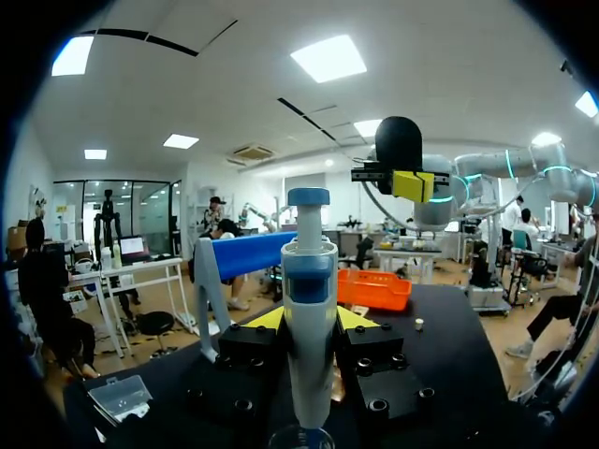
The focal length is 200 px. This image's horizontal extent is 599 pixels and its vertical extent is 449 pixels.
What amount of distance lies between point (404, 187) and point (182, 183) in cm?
533.2

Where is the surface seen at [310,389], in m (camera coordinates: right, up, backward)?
(0.001, -0.094, -0.093)

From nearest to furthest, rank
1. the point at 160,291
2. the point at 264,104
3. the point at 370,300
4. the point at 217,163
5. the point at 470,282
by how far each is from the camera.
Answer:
the point at 370,300, the point at 470,282, the point at 264,104, the point at 160,291, the point at 217,163

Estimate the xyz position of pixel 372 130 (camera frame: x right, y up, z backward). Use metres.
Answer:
(1.091, 1.777, -2.949)

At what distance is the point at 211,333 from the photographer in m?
1.53

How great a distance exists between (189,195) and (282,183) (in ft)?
10.59

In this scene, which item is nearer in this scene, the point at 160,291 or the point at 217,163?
the point at 160,291

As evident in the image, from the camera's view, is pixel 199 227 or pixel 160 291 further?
pixel 199 227

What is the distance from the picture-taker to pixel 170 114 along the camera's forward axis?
76.05 inches

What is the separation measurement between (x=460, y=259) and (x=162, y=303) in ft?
20.22

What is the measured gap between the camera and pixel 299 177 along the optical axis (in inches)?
243.16

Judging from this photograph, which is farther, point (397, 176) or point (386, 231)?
point (386, 231)

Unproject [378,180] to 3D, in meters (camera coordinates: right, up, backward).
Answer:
(0.089, 0.070, -0.239)

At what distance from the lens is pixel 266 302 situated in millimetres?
2410

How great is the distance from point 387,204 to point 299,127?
10.366 ft

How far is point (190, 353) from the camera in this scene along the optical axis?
342 millimetres

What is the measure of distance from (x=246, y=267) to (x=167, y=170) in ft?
19.50

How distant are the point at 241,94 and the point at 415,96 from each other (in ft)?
7.21

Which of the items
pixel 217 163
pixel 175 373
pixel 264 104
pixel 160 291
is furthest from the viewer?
pixel 217 163

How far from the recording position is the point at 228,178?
5.04 m

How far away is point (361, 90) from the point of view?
1893mm

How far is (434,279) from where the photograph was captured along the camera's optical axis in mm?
2924

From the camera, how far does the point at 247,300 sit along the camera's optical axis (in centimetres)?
244.9
